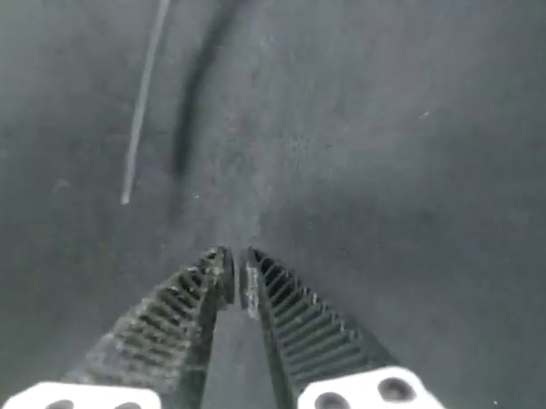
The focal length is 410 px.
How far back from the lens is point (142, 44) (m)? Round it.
roughly 0.14m
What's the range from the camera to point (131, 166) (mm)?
roughly 146mm
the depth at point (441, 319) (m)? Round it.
roughly 0.15m
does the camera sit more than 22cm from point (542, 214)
no
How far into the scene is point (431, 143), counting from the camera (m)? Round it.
roughly 0.14m
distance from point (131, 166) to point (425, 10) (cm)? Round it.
roughly 11cm
